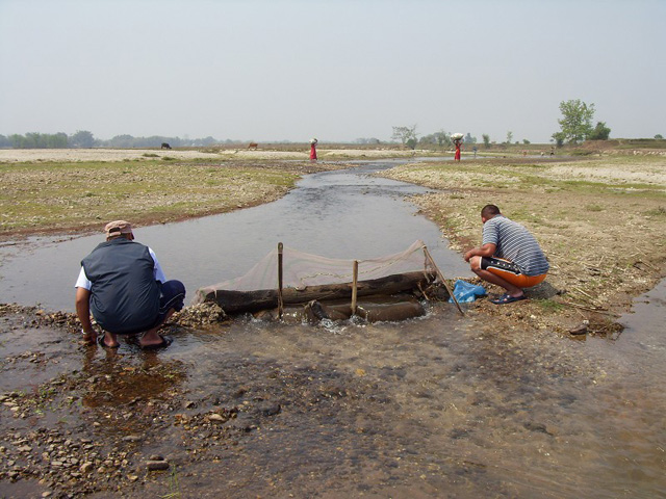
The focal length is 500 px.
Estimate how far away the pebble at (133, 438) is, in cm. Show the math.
Edge pixels: (122, 438), (144, 438)
Real span: about 21.1 cm
Apparent span = 144 - 122 = 22 px
Depth = focal length * real span / apparent span = 500 * 21.1 / 22 = 479.5 cm
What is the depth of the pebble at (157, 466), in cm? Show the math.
Edge pixels: (146, 466), (169, 465)
Real span: about 20.5 cm
Apparent span = sqrt((169 - 146)^2 + (466 - 465)^2) = 23 px
Depth = focal length * real span / apparent span = 500 * 20.5 / 23 = 445.7 cm
